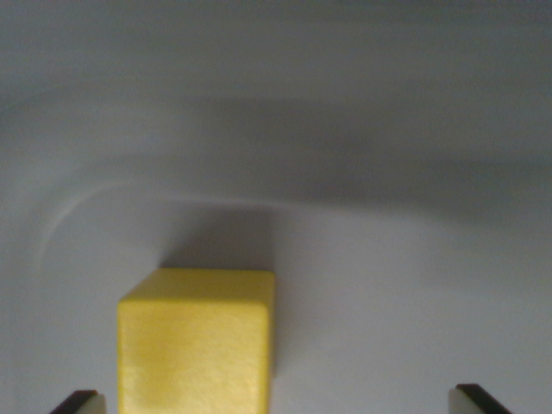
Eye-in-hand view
Input: I want to know how far the pale grey counter near (405, 285) is from the yellow cube near (197, 344). Measure in centimetres. Tell me briefly.
Output: ~8.4 cm
Input: How far does the camera sit from point (229, 187), in centimetres? Tell me briefly.
Output: Approximately 19.7 cm.
Input: Does the yellow cube near (197, 344) or the pale grey counter near (405, 285) sit farther from the camera? Answer in a sentence.
Output: The pale grey counter is further away.
Input: I'd like the distance from the camera to point (297, 267). Measure in centimetres. Tell me briefly.
Output: 19.9 cm.
Input: I'd like to know the distance between point (384, 90) and point (488, 261). Measure in centimetres. Tell me briefly.
Output: roughly 7.3 cm
Input: is point (259, 324) more distant from the lens than point (488, 261)
True or false?
Output: False.
Input: I'm wondering how far point (259, 324) is from point (229, 187). Measure in centimetres. Tell me briefly.
Output: ~6.3 cm
